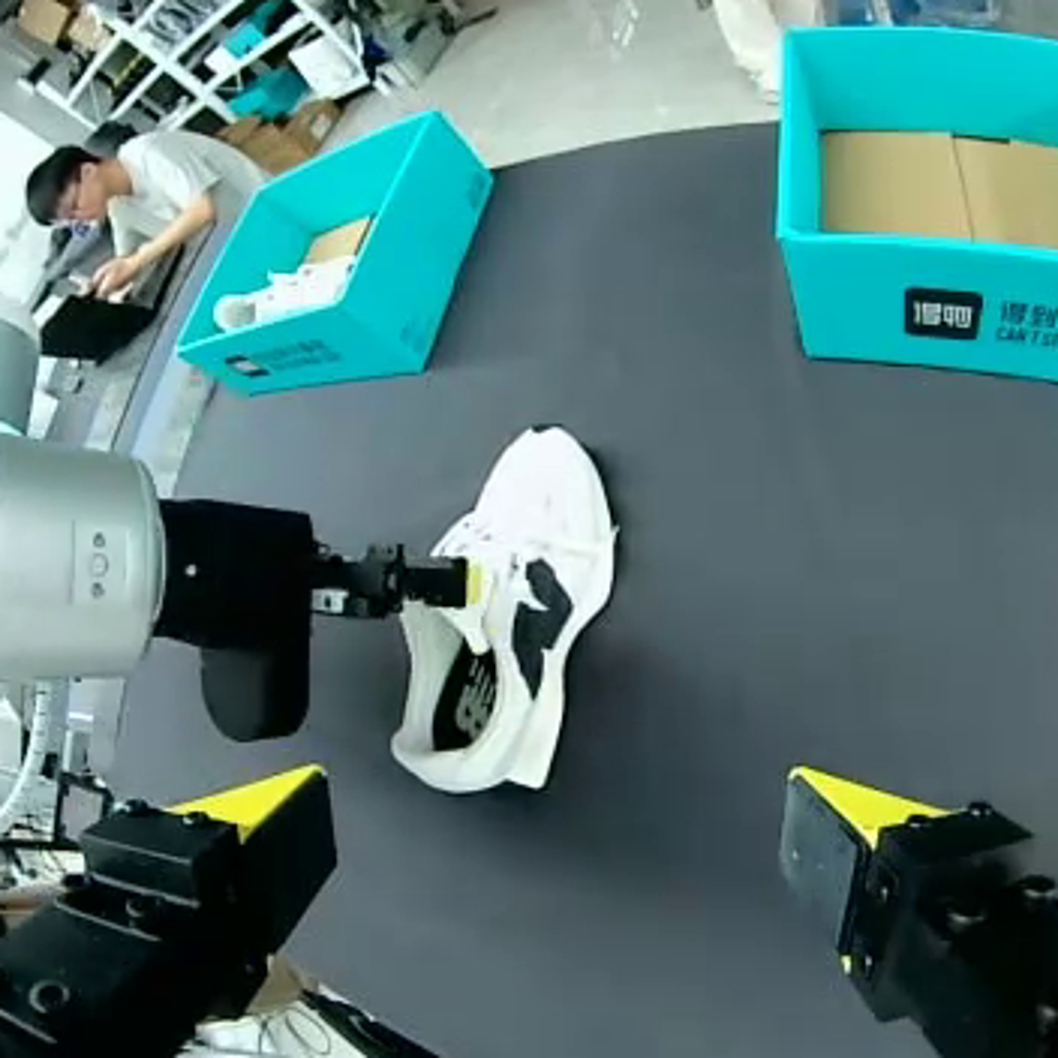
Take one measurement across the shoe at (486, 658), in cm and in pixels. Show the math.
True span ≈ 28.1 cm
Edges: (443, 787), (563, 431)
Apparent span = √((563 - 443)² + (787 - 431)²) = 376 px
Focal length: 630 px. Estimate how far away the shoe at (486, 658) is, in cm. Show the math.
Distance from the camera = focal length × true span / apparent span = 630 × 28.1 / 376 = 47.1 cm
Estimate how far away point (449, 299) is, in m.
0.676
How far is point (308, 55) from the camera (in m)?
2.443
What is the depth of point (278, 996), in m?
1.253
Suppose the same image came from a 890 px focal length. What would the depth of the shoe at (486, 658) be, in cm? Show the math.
Distance from the camera = focal length × true span / apparent span = 890 × 28.1 / 376 = 66.5 cm
